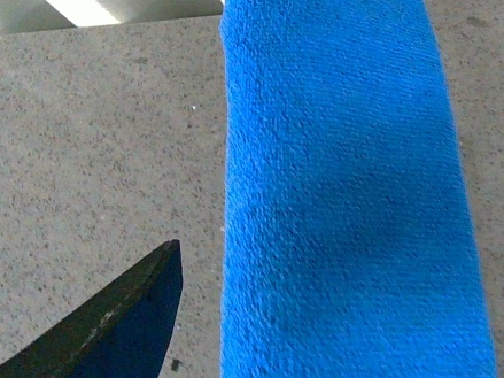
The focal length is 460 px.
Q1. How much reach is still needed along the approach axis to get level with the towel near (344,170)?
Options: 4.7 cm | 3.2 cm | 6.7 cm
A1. 6.7 cm

